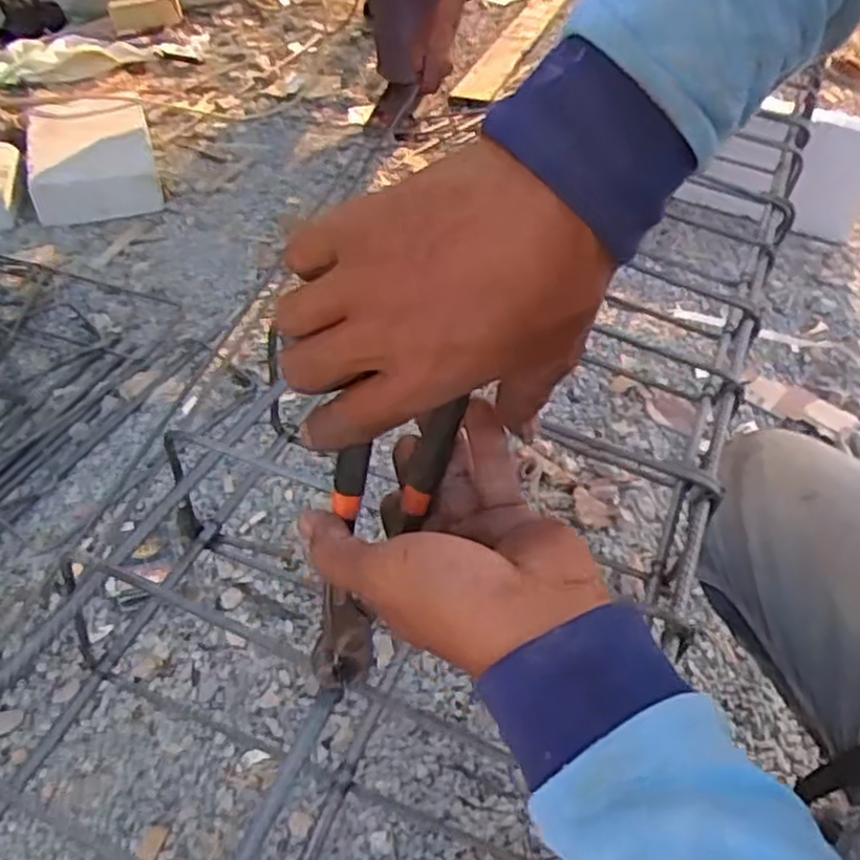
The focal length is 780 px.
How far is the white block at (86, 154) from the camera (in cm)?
136.0
